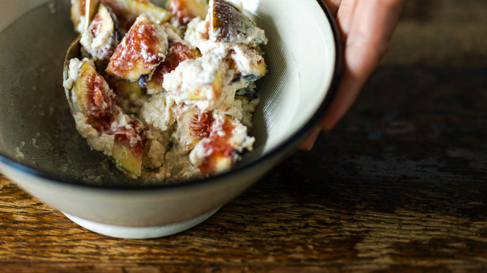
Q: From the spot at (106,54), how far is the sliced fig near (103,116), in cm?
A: Roughly 3.2 cm in a straight line.
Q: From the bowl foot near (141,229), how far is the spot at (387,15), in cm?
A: Roughly 13.3 cm in a straight line.
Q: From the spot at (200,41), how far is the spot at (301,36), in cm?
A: Roughly 4.6 cm in a straight line.
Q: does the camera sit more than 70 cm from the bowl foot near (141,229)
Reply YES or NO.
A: NO
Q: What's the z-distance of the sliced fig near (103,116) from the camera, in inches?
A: I'd estimate 12.5 in.
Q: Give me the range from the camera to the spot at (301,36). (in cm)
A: It's roughly 31.2 cm from the lens.
